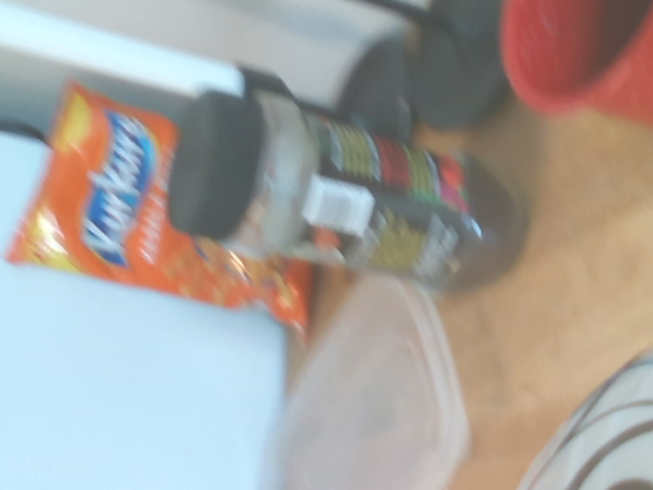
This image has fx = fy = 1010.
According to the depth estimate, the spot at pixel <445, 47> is 574 millimeters from the camera.
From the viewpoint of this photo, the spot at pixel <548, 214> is 479 millimeters away.
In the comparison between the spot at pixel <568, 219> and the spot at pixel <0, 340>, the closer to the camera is the spot at pixel <568, 219>.
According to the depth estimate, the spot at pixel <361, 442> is 589 millimeters from the camera.
